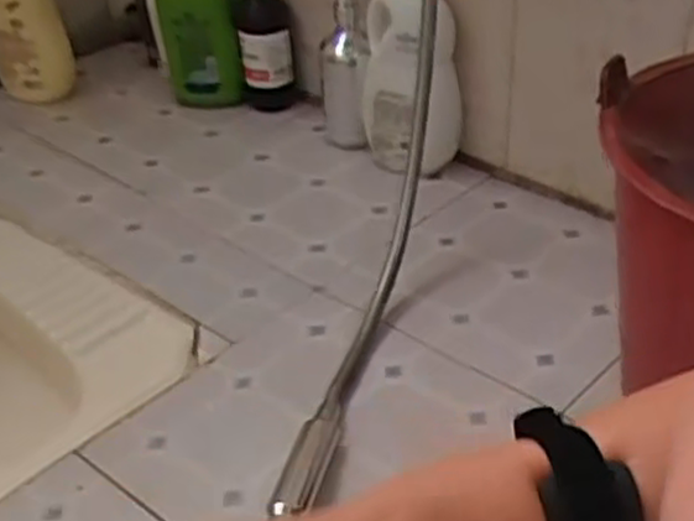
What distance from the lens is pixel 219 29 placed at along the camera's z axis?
119.9cm

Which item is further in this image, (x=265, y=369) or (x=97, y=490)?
(x=265, y=369)

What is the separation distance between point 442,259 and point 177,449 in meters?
0.364

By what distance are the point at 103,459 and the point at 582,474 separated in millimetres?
532

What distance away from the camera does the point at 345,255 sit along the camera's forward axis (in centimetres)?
98.9

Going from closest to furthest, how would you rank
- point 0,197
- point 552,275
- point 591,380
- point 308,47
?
point 591,380 → point 552,275 → point 0,197 → point 308,47

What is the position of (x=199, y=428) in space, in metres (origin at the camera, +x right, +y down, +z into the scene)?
(-0.126, 0.147, 0.777)

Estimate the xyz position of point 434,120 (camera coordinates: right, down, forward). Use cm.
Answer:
(10.4, -15.7, 107.1)

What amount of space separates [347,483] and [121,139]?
2.142 feet

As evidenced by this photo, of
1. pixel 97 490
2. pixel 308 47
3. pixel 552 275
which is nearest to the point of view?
pixel 97 490

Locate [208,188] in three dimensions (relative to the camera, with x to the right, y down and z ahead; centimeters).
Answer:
(-16.2, -8.0, 111.1)

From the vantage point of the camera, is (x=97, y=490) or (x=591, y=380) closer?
(x=97, y=490)

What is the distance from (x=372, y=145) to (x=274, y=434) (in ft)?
1.537

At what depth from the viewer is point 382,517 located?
0.309 metres

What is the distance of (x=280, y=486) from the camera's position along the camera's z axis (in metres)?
0.704

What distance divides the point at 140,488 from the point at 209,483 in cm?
5.7

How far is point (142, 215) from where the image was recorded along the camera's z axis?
107.8 centimetres

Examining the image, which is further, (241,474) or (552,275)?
(552,275)

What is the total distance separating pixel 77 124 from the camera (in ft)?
4.069

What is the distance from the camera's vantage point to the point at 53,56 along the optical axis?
4.192ft

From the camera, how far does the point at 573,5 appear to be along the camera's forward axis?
893 mm

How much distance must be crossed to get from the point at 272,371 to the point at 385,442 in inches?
5.67

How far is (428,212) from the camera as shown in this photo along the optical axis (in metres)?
1.059
